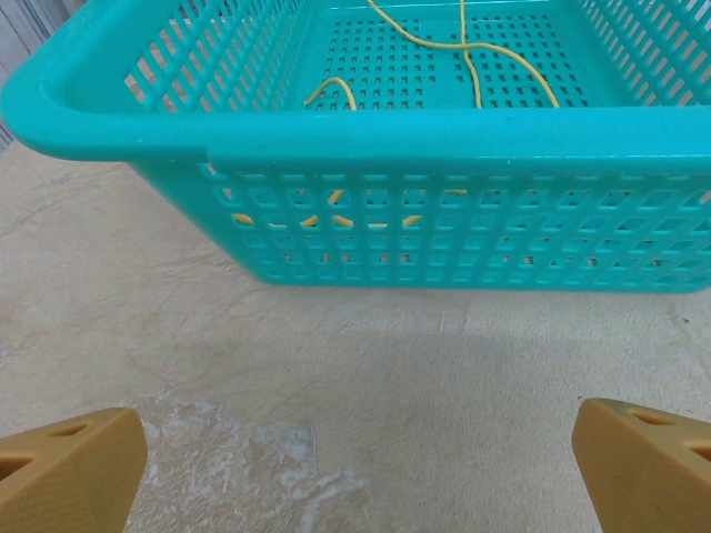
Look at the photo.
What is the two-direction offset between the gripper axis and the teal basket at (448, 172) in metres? Right: 0.019 metres; up: 0.050 metres
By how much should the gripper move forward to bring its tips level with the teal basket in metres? About 0.018 metres
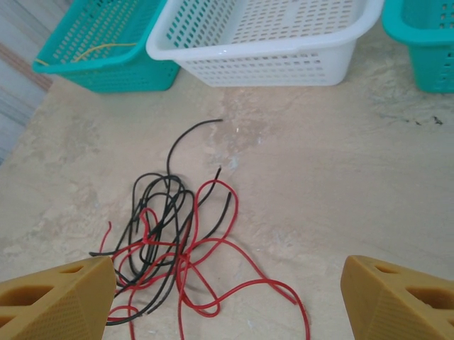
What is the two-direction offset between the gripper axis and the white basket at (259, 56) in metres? Right: 0.030 metres; up: 0.048 metres
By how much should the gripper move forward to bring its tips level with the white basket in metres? About 0.225 metres
